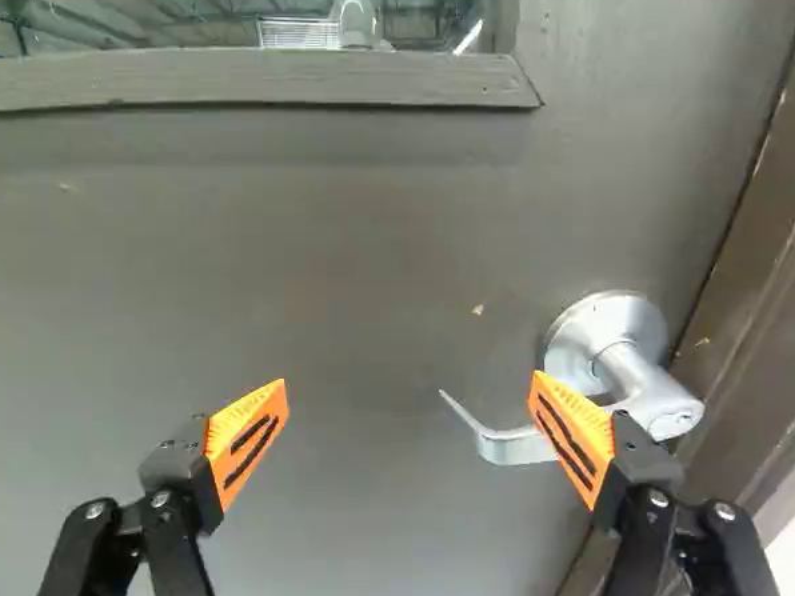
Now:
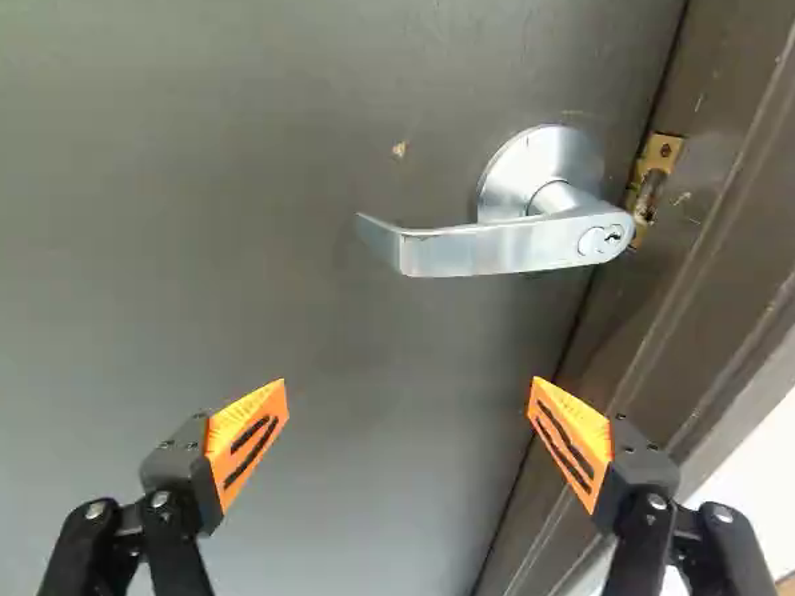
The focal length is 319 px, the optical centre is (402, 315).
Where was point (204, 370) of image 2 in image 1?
[298, 458]
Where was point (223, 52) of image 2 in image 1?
[359, 253]
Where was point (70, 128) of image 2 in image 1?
[243, 296]
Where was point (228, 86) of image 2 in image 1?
[359, 272]
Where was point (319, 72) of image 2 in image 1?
[423, 263]
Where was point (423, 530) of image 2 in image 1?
out of view
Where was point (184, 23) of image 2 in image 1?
[336, 236]
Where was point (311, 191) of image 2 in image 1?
[405, 334]
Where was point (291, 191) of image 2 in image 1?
[390, 334]
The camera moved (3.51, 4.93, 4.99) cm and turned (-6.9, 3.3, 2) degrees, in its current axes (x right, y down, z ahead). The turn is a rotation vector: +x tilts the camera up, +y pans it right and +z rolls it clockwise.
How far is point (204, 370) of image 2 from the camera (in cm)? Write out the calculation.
Match in image 1: (298, 458)
Lens distortion: small
Without the rotation = (298, 458) rotated by (6.9, -3.3, -2) degrees = (287, 420)
Shift in x = 287 - 204 = 83 px
Pixels from centre = 287 - 402 = -115 px
Depth = (focal length · move right - pixels from centre · move ahead) / shift = (319 · 3.51 - (-115) · 4.99) / 83 = (1119.69 - (-573.85)) / 83 = 1693.54 / 83 = 20.4 cm
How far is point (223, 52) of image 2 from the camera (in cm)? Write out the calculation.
Match in image 1: (359, 253)
Lens distortion: small
Without the rotation = (359, 253) rotated by (6.9, -3.3, -2) degrees = (336, 213)
Shift in y = 213 - 52 = 161 px
Pixels from centre = 213 - 315 = -102 px
Depth = (focal length · move down - pixels from centre · move ahead) / shift = (319 · 4.93 - (-102) · 4.99) / 161 = (1572.67 - (-508.98)) / 161 = 2081.65 / 161 = 12.9 cm
